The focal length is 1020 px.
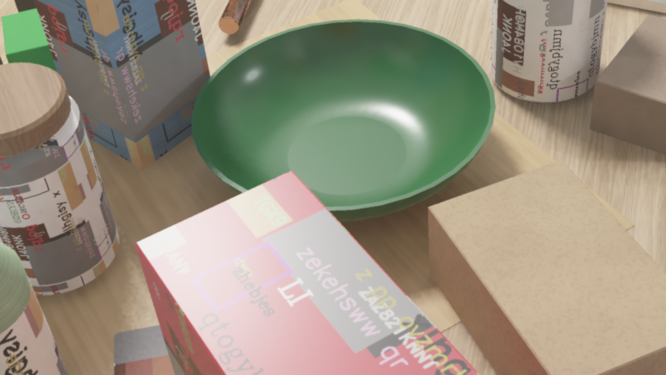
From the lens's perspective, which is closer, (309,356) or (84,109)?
(309,356)

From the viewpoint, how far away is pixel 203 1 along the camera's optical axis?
0.815m

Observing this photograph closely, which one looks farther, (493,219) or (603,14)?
(603,14)

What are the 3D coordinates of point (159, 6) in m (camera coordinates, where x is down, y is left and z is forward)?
(-0.110, 0.106, 0.619)

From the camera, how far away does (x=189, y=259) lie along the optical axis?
0.355 metres

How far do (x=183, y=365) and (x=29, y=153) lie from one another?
19.0 centimetres

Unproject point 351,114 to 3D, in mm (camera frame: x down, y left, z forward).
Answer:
(-49, -12, 686)

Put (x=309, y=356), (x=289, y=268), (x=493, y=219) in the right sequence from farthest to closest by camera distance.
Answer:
(x=493, y=219), (x=289, y=268), (x=309, y=356)

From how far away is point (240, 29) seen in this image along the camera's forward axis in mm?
782

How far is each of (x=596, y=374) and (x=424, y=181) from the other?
199 mm

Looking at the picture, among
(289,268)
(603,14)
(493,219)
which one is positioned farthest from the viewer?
(603,14)

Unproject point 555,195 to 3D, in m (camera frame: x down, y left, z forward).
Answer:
(0.004, -0.119, 0.542)

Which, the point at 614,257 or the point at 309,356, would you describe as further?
the point at 614,257

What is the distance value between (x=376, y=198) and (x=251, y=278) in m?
0.284

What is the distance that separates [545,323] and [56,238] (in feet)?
0.877

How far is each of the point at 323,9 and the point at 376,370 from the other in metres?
0.518

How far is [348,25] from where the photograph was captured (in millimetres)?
697

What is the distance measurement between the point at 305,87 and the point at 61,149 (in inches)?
8.37

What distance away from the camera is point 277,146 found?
0.668 meters

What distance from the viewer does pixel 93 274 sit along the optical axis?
58.9 centimetres

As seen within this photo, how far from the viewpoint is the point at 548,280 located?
0.499 metres

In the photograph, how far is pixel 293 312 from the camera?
13.12 inches

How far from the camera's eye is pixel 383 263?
1.937 ft
